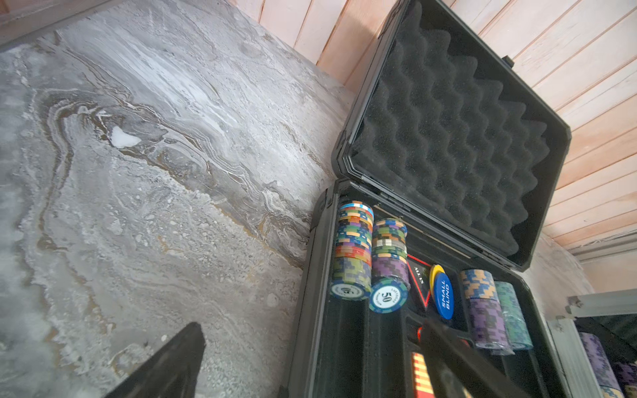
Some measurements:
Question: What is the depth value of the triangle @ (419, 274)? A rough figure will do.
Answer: 26 centimeters

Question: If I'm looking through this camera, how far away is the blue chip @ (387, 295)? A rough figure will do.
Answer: 21 centimeters

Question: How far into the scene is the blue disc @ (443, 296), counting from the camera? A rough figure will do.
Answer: 25 centimeters

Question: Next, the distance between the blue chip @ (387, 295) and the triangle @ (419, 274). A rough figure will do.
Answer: 7 centimeters

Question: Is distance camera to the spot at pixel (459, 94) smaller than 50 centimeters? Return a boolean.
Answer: true

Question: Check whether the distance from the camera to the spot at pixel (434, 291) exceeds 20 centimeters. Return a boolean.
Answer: true

